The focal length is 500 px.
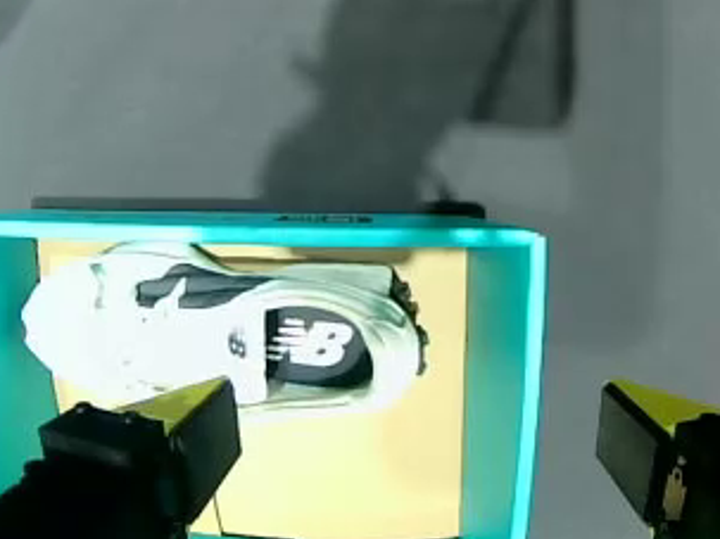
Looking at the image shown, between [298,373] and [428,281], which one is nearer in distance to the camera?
[298,373]

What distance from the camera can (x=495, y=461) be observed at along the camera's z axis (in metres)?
0.30

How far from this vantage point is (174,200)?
0.37 metres

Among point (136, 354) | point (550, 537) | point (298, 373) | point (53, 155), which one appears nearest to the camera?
point (136, 354)

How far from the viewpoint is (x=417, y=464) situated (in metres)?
0.40

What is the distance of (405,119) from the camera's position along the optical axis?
359 mm

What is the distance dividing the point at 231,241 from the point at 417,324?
0.598ft

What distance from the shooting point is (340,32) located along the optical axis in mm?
348

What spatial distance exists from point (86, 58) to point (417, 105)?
0.28 metres

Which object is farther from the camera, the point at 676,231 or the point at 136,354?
the point at 676,231

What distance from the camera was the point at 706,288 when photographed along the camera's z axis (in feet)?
1.26

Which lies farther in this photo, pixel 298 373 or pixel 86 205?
pixel 86 205

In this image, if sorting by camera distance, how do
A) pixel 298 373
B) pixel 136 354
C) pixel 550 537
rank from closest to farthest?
pixel 136 354, pixel 298 373, pixel 550 537

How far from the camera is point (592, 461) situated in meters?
0.40

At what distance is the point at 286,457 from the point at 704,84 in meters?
0.49

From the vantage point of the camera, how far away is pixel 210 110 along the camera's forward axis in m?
0.36

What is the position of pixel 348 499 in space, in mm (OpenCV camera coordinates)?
(-16, 196, 397)

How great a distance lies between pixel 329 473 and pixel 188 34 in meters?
0.36

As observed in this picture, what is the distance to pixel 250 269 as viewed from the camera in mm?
366

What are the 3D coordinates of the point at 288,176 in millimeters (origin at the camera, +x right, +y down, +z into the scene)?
(-53, -67, 364)

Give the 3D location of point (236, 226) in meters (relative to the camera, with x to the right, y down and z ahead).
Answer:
(-0.059, -0.019, 0.233)

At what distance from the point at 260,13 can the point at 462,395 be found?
0.34m

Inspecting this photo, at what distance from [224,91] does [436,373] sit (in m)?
0.27
